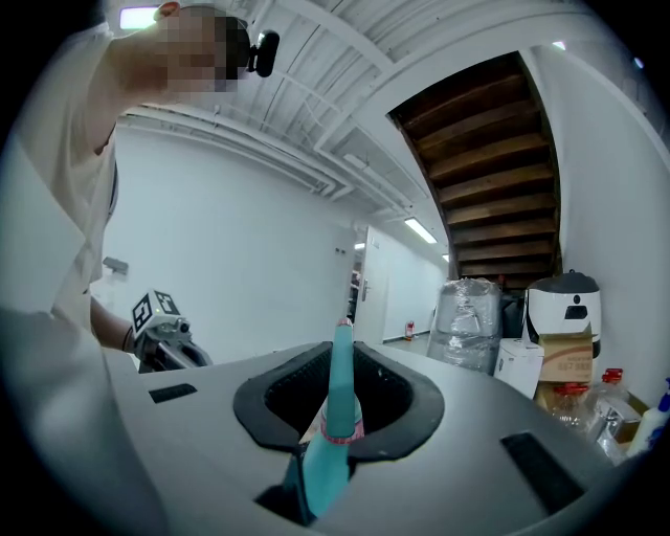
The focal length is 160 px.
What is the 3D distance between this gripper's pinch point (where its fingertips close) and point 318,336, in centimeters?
211.1

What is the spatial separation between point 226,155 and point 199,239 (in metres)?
1.036

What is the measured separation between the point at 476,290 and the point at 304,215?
1.982m

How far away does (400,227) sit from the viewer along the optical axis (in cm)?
322.7

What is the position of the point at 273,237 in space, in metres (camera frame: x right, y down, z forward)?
(-0.781, -0.348, 1.733)

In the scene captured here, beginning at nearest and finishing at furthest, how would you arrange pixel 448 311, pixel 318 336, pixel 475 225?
pixel 448 311 → pixel 475 225 → pixel 318 336

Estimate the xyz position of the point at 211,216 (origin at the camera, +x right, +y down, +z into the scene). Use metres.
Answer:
(-1.339, -0.529, 1.332)

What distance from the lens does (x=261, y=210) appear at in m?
1.650

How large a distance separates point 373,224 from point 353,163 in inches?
51.50

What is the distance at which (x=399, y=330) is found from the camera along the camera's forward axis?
3068 millimetres

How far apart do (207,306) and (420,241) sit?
13.963ft

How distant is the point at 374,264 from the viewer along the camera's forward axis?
251.1 cm

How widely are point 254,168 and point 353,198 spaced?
4.986 feet

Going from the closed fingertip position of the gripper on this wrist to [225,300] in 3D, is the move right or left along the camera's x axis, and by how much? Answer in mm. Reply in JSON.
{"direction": "left", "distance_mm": 1179}

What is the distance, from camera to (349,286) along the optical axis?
92.81 inches

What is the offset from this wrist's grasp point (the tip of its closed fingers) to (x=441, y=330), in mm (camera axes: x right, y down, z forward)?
(778, 435, 955)

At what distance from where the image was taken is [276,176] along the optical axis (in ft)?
5.774

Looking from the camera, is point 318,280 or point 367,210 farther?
point 367,210

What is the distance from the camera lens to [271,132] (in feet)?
4.759

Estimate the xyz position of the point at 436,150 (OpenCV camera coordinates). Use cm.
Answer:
(85.5, -105.9, 111.4)

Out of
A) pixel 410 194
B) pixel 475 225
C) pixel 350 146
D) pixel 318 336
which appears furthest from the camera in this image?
pixel 410 194

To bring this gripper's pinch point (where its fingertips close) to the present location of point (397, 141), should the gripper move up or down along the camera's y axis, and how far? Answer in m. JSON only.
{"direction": "up", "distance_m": 1.275}

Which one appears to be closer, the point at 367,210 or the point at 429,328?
the point at 367,210

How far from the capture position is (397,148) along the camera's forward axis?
1.330 metres

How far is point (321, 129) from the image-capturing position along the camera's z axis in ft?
4.630

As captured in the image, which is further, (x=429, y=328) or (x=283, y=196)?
(x=429, y=328)

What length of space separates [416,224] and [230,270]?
2.745m
